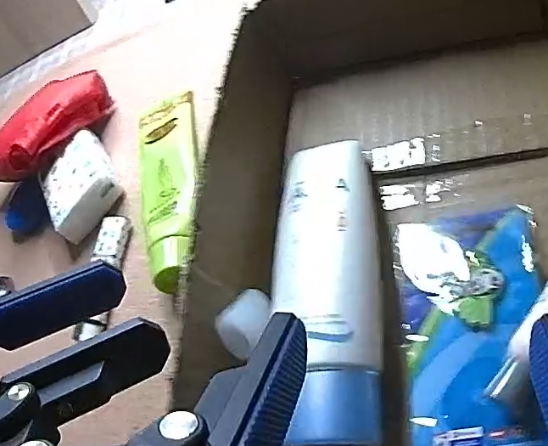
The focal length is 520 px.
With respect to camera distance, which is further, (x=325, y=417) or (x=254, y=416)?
(x=325, y=417)

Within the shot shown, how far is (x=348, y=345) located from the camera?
19.1 cm

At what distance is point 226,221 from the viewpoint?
233 millimetres

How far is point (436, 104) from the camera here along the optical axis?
25.3cm

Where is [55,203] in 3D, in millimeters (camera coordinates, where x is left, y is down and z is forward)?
(151, -11, 337)

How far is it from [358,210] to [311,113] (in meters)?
0.088

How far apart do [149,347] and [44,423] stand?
0.041 m

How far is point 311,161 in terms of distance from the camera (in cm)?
24.9

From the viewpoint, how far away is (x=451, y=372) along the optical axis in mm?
185

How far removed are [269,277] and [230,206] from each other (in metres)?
0.040

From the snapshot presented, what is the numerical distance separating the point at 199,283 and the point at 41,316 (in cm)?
6.6

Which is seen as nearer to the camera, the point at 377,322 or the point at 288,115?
the point at 377,322

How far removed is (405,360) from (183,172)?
0.173 metres

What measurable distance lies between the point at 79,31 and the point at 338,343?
47.3 centimetres

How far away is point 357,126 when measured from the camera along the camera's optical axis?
10.66 inches

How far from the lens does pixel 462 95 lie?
248 millimetres

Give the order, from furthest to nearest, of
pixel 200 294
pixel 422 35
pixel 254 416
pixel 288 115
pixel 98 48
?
pixel 98 48, pixel 288 115, pixel 422 35, pixel 200 294, pixel 254 416

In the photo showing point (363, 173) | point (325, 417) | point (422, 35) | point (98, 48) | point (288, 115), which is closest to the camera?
point (325, 417)

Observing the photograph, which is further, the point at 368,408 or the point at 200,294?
the point at 200,294

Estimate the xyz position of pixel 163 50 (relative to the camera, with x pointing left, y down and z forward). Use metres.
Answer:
(0.096, -0.136, 0.406)

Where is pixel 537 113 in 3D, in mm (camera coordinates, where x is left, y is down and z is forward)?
(-124, -52, 222)

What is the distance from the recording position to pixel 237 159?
0.247m

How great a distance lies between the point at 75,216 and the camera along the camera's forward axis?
333 millimetres
